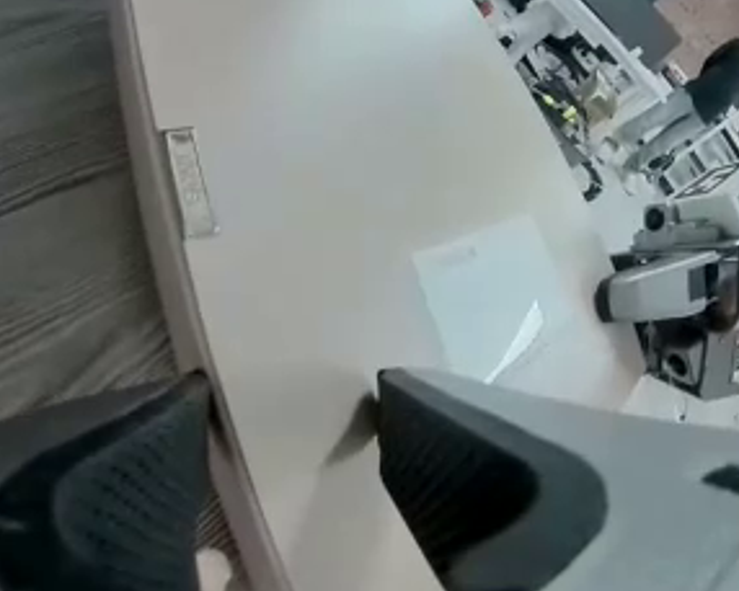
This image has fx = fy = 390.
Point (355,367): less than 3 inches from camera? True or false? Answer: False
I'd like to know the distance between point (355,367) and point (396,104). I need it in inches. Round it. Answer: That's roughly 4 inches.
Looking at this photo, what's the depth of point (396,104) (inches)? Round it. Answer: Its depth is about 5 inches.
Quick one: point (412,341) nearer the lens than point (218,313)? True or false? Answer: False
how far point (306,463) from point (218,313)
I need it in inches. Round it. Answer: They're about 2 inches apart.
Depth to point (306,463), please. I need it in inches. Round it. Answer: Close to 4 inches.
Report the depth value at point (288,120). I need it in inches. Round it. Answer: The camera is 4 inches from point (288,120).
